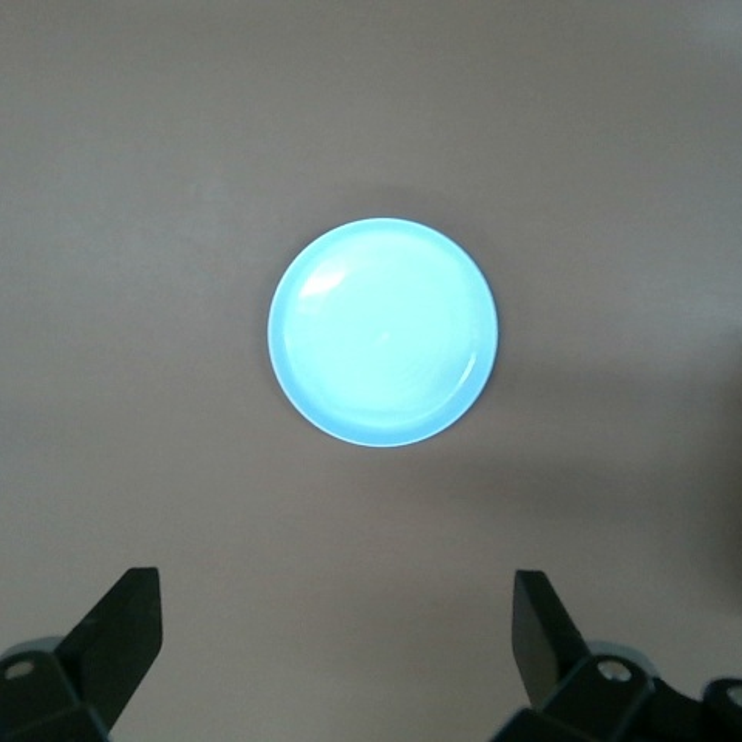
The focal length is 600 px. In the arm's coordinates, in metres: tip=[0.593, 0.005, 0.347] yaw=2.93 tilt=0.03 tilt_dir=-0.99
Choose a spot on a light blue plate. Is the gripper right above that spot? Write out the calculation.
Light blue plate: pixel (381, 339)
Going straight down, the gripper lands at: (370, 422)
Offset right in the image: about 0.010 m
Offset up in the image: about 0.071 m
Image right, in the arm's axes = (cos(yaw), sin(yaw)) = (cos(2.93), sin(2.93)) = (-0.978, 0.210)
Image up, in the arm's axes = (-sin(yaw), cos(yaw)) = (-0.210, -0.978)
Move = offset right * image right + offset up * image up = 0.010 * (-0.978, 0.210) + 0.071 * (-0.210, -0.978) = (-0.025, -0.067) m
Target = tip + move = (0.593, 0.005) + (-0.025, -0.067) = (0.568, -0.062) m
Length of the move = sqrt((-0.025)^2 + (-0.067)^2) = 0.072 m
Lined up (within 0.02 m)? 0.072 >= 0.02, so no
